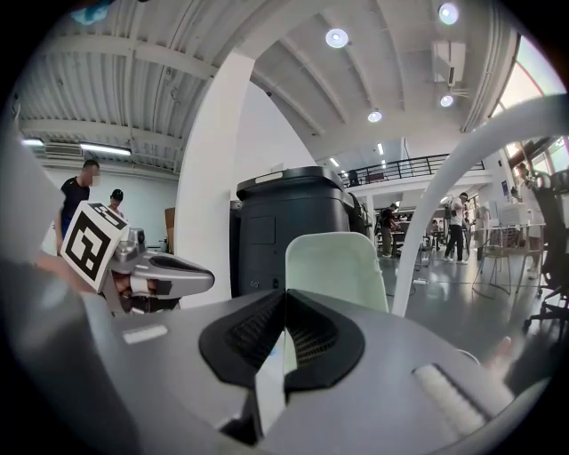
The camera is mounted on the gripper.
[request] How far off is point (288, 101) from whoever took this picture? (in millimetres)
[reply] 3710mm
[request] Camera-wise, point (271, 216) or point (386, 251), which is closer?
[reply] point (271, 216)
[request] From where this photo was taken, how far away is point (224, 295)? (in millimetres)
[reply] 578mm
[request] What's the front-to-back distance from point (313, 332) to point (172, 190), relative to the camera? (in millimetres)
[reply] 2639mm
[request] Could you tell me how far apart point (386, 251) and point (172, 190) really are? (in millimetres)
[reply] 6152mm
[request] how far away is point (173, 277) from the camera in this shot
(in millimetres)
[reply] 123mm
